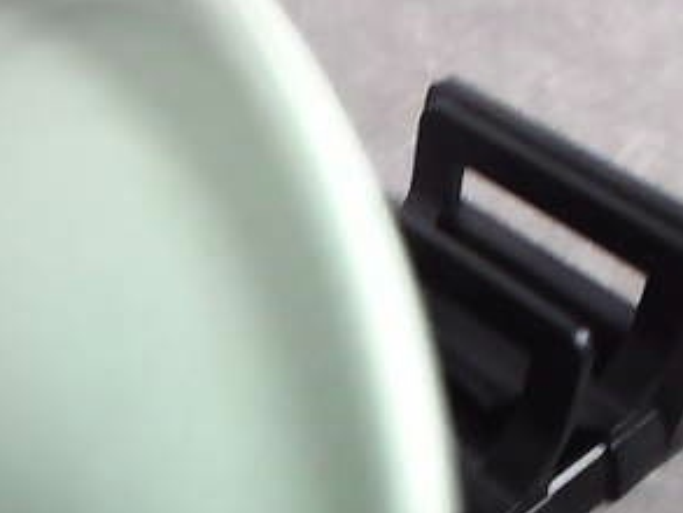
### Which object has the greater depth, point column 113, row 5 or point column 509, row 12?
point column 509, row 12

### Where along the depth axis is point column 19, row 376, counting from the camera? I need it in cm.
17.4 centimetres

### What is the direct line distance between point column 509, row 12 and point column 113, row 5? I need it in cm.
42.4 centimetres

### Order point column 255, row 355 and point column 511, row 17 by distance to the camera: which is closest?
point column 255, row 355

